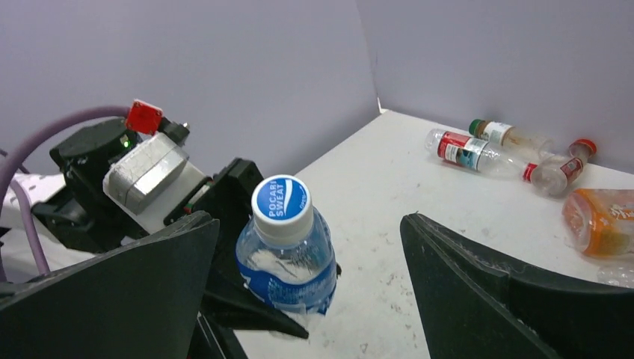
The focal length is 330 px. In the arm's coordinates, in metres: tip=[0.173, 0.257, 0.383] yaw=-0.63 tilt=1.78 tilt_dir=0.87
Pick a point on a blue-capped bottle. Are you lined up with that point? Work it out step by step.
Blue-capped bottle: at (285, 252)
Where the gripper would land if lowered vertically: (308, 218)
Error right in the image ≈ -0.021 m
Error up in the image ≈ 0.005 m, ignoring height (the point only appears below the landing spot because of the viewpoint)
Image right, in the arm's axes = (cos(yaw), sin(yaw)) = (cos(-0.63), sin(-0.63)) = (0.808, -0.589)
Image up, in the arm's axes = (-sin(yaw), cos(yaw)) = (0.589, 0.808)
Move = error right × image right + error up × image up = -0.021 × (0.808, -0.589) + 0.005 × (0.589, 0.808) = (-0.014, 0.016) m
New position = tip + move = (0.173, 0.257) + (-0.014, 0.016) = (0.159, 0.273) m
Distance to move = √((-0.014)² + 0.016²) = 0.021 m
Lined up (within 0.02 m)? 0.021 ≥ 0.02, so no
